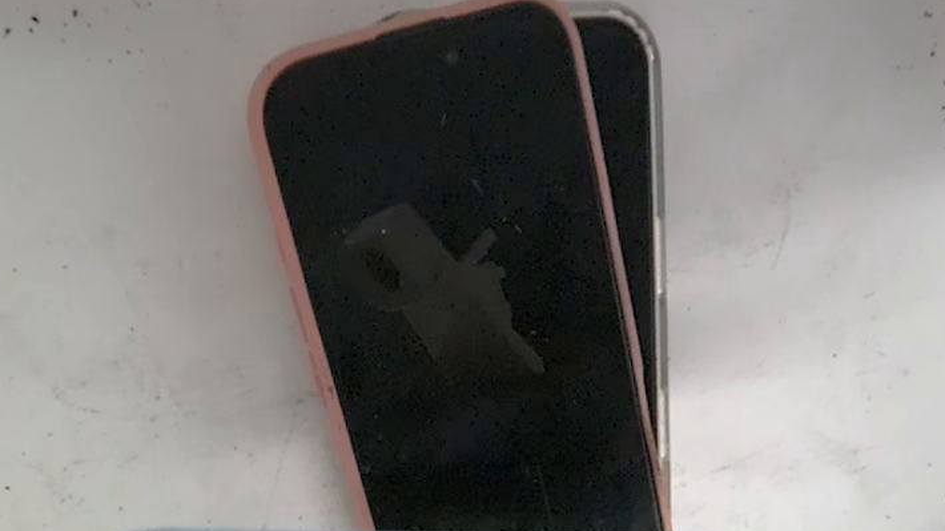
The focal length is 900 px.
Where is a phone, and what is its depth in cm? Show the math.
Location: (427, 136)
Endpoints: (300, 319), (620, 255)
Apparent size = √((620 - 300)² + (319 - 255)²) = 326 px
Real size ≈ 7.3 cm
Depth = focal length · real size / apparent size = 900 · 7.3 / 326 = 20.2 cm
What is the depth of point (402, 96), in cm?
18.7
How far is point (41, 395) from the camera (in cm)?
19.7
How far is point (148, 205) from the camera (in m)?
0.197
